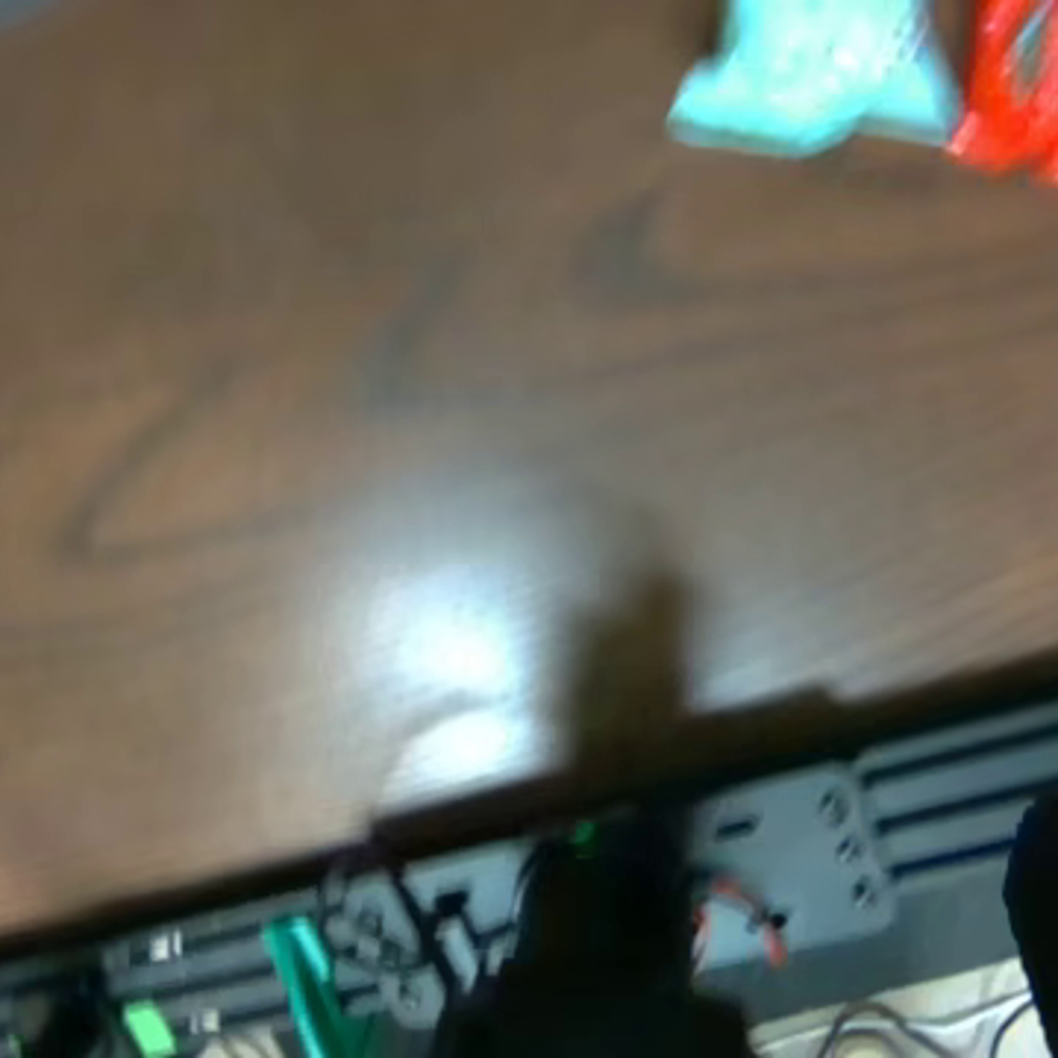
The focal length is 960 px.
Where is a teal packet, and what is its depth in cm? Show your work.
Position in the image: (830, 69)
Edges: (686, 77), (950, 77)
Size in pixels = 950 − 686 = 264 px
Physical size ≈ 7.7 cm
Distance from the camera = focal length × physical size / size in pixels = 960 × 7.7 / 264 = 28.0 cm
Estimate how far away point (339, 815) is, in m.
0.40
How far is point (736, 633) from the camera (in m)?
0.35
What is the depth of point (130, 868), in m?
0.42
